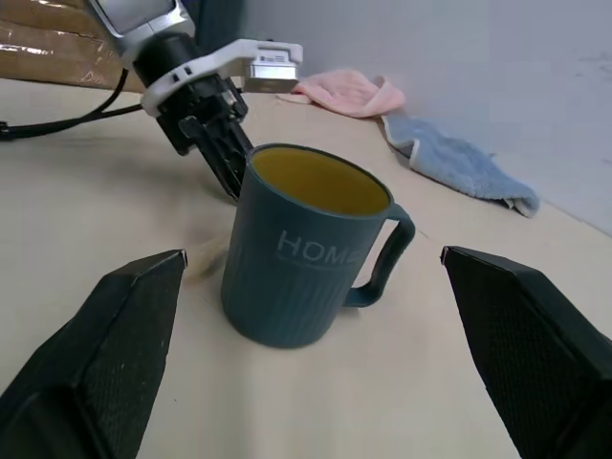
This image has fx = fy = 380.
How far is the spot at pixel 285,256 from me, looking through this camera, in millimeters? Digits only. 181
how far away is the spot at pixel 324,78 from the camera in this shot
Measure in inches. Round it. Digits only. 30
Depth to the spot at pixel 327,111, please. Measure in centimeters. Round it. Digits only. 73
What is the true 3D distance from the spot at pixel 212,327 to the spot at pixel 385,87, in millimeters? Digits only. 716
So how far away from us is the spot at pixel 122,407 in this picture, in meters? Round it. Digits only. 0.06
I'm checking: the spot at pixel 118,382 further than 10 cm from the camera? No
